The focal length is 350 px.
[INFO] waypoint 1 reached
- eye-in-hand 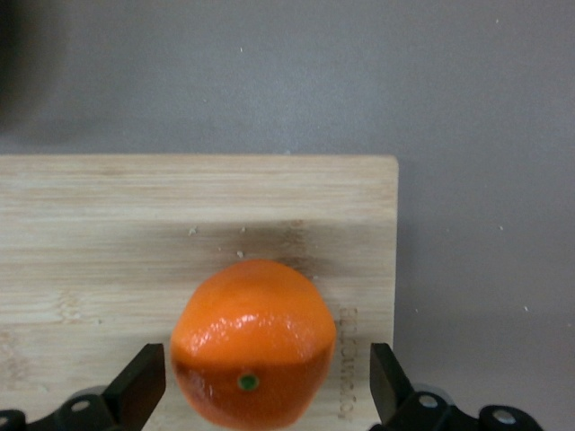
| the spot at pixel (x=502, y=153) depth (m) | 0.204 |
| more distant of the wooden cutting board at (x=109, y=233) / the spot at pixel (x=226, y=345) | wooden cutting board at (x=109, y=233) |
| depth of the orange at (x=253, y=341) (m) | 0.136 |
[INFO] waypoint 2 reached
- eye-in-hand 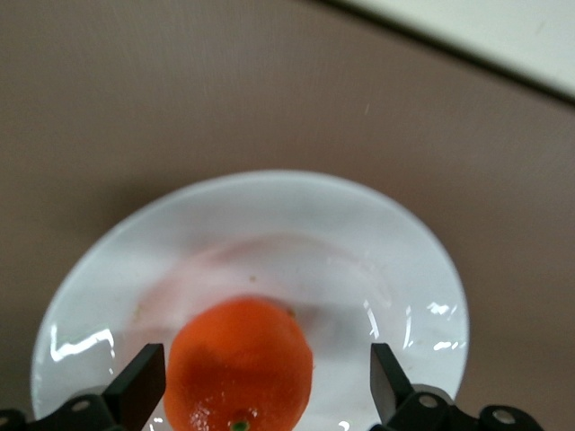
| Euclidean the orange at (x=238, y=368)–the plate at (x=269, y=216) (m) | 0.072 |
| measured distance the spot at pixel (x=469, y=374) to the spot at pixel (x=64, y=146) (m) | 0.300 |
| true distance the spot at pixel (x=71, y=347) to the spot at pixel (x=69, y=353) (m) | 0.004 |
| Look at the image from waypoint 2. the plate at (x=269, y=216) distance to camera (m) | 0.175 |
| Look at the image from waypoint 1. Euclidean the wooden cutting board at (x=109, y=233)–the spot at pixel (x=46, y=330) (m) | 0.065 |
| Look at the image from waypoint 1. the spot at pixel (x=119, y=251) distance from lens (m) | 0.185 |
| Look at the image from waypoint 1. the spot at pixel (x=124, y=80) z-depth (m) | 0.191 |
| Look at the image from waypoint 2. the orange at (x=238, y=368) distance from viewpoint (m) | 0.154 |
